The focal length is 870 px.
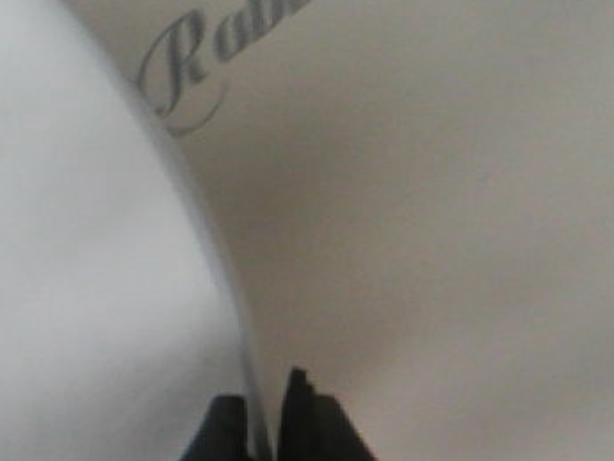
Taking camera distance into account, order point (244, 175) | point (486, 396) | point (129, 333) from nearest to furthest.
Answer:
point (129, 333) < point (486, 396) < point (244, 175)

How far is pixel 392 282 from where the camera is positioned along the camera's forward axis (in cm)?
25.7

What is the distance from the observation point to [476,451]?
24.5 cm

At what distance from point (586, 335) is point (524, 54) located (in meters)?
0.08

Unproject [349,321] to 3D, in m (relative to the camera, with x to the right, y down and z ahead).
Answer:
(0.013, 0.027, 0.257)

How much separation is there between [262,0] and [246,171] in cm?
5.2

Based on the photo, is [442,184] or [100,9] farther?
[100,9]

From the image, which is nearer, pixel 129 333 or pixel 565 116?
pixel 129 333

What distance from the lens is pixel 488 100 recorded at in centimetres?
25.9

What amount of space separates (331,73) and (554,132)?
2.64 inches

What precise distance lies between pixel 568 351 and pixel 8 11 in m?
0.17

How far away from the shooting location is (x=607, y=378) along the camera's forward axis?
0.24 m

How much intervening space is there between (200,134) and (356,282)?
0.07 metres

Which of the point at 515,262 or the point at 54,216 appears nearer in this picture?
the point at 54,216

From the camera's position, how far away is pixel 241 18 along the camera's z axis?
0.886ft

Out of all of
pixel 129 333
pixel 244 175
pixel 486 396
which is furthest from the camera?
pixel 244 175

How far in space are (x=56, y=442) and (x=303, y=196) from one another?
12.8 centimetres

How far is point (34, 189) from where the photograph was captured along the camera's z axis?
0.15 meters

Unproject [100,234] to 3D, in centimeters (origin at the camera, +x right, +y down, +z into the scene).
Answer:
(-3.6, 0.1, 15.0)

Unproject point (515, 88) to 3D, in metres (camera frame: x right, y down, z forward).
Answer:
(0.060, -0.041, 0.258)

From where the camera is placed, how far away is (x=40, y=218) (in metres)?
0.15

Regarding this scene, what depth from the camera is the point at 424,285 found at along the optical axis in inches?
10.03

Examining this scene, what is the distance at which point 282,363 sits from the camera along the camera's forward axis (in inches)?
10.20
